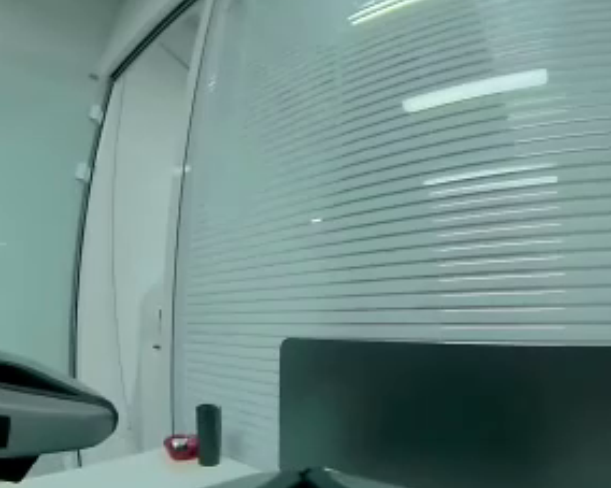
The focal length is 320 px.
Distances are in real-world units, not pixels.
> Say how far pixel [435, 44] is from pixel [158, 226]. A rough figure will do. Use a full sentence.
Taking depth into account, pixel [435, 44] and pixel [158, 226] are 192 centimetres apart.
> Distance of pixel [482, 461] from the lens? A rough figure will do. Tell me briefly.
The image puts pixel [482, 461] at a depth of 29 centimetres.
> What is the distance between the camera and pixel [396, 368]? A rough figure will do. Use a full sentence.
The estimated depth of pixel [396, 368] from the camera is 38 centimetres.
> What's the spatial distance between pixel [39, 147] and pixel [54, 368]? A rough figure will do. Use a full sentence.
The vector from pixel [39, 147] to pixel [54, 368] has a length of 102 centimetres.
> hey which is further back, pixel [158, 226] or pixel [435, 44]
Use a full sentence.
Of pixel [158, 226] and pixel [435, 44], the one with the larger depth is pixel [158, 226].
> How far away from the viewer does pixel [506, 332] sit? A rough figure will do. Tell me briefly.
The depth of pixel [506, 332] is 34 centimetres.
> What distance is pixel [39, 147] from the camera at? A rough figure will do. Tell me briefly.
Pixel [39, 147] appears at a camera distance of 129 centimetres.
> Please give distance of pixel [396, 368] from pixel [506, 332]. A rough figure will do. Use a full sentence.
Measured point to point, pixel [396, 368] and pixel [506, 332] are 14 centimetres apart.
